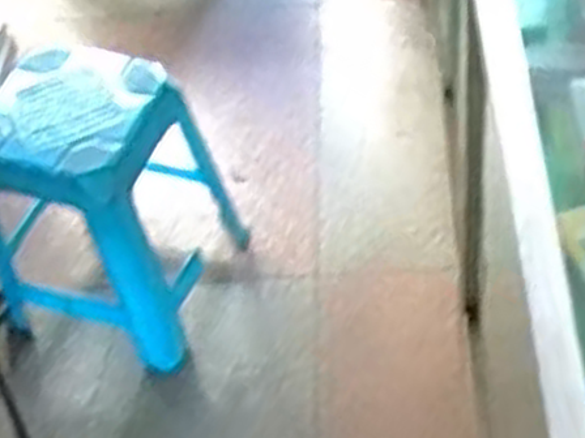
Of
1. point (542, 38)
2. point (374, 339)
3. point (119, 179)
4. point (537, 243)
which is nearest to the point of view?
point (537, 243)

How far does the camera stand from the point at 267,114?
2042 millimetres

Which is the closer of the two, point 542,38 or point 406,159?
point 542,38

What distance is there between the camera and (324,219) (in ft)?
6.089

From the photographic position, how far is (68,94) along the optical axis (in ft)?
5.056

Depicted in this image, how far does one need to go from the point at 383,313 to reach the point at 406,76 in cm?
61.8

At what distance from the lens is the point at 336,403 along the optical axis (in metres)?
1.603

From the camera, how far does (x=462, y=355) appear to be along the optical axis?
1.588 meters

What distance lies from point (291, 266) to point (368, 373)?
263 mm

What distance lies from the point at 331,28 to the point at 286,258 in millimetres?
679

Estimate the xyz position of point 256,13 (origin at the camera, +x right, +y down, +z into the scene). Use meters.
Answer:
(-0.079, -0.458, 2.297)

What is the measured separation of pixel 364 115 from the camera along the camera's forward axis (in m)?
2.017

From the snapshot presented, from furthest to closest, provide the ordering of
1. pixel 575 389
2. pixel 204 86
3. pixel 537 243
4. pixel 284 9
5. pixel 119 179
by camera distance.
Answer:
1. pixel 284 9
2. pixel 204 86
3. pixel 119 179
4. pixel 537 243
5. pixel 575 389

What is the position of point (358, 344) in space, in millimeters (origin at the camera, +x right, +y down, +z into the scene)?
(107, 203, 1662)

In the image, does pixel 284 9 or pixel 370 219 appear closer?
pixel 370 219

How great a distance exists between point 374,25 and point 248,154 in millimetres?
488

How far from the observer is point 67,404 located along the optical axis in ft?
5.461

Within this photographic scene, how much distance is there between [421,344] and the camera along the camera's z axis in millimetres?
1628

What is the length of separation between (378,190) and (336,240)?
14.2 centimetres

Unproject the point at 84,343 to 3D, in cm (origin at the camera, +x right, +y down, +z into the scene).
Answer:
(-33.9, 20.4, 172.1)

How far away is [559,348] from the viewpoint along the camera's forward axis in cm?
69.8

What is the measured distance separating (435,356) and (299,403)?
8.81 inches

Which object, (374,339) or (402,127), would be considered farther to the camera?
(402,127)
